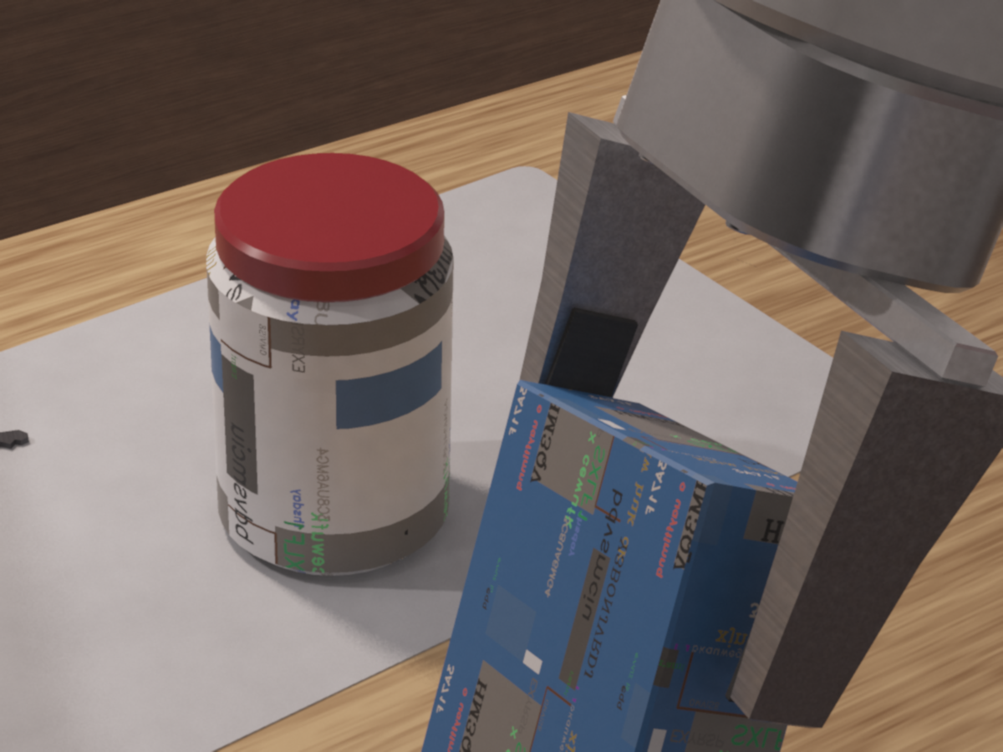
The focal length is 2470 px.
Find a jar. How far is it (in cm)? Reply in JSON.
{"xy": [331, 362], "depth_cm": 79.5}
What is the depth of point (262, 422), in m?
0.815
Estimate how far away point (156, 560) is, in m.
0.856
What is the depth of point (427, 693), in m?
0.803
